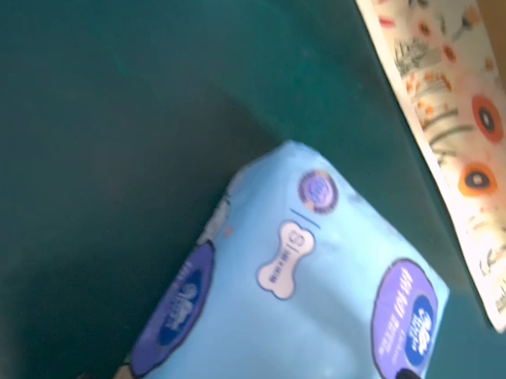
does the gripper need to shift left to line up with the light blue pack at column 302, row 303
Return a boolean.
false
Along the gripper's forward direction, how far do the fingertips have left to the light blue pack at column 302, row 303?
Approx. 6 millimetres.
